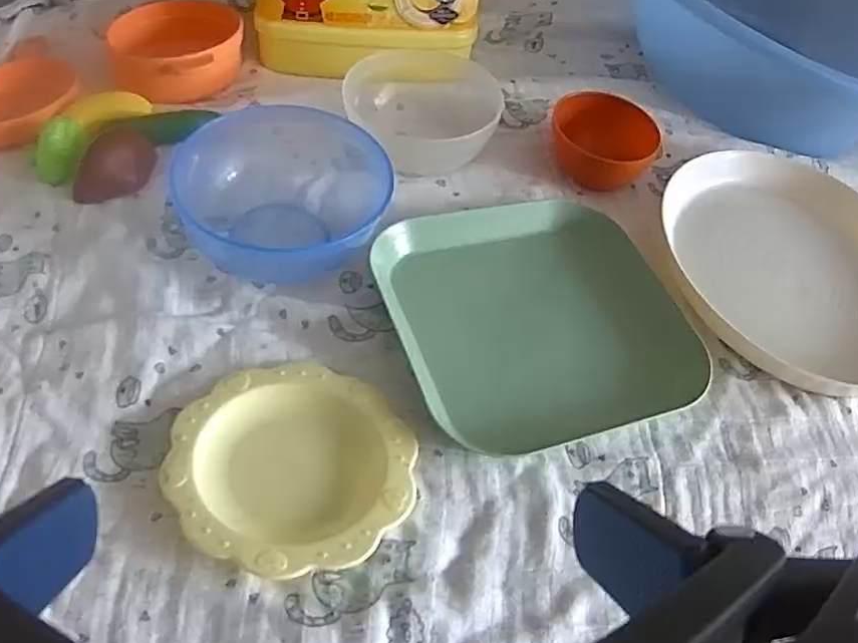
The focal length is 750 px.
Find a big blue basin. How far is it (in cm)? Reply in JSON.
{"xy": [776, 11], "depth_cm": 53.7}
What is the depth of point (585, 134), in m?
0.425
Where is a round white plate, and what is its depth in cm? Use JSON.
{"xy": [801, 268], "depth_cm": 37.3}
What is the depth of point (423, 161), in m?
0.397
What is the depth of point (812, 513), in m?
0.270
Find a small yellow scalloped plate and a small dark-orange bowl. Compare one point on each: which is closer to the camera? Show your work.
Small yellow scalloped plate: at (290, 469), depth: about 28.8 cm
Small dark-orange bowl: at (604, 137), depth: about 42.2 cm
Compare the depths: 28.8 < 42.2
Closer to the camera: small yellow scalloped plate
